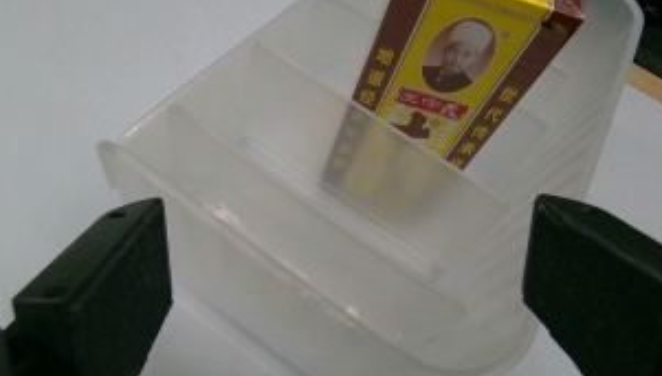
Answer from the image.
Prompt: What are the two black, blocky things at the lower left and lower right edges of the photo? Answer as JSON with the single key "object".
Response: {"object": "gripper fingers"}

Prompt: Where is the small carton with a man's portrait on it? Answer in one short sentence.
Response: The carton is in a translucent plastic container with dividers.

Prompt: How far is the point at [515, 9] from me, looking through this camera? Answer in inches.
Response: ~6.0 inches

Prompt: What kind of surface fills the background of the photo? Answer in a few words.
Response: A plain, whitish surface

